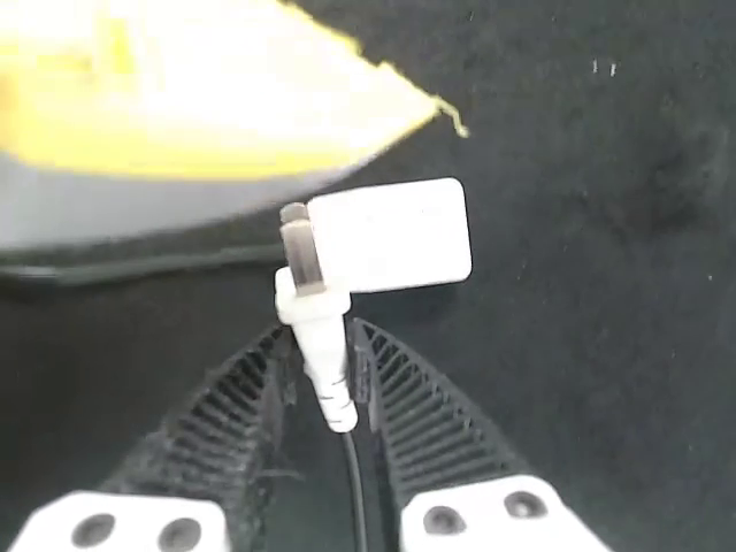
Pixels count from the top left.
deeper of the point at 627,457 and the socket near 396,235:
the point at 627,457
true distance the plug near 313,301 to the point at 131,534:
6.0 cm
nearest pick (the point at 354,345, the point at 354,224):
the point at 354,345
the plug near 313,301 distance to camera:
11.7 cm
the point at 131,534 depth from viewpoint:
6.8 cm
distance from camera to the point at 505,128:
18.2 cm
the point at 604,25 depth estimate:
18.6 cm
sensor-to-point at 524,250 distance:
18.2 cm
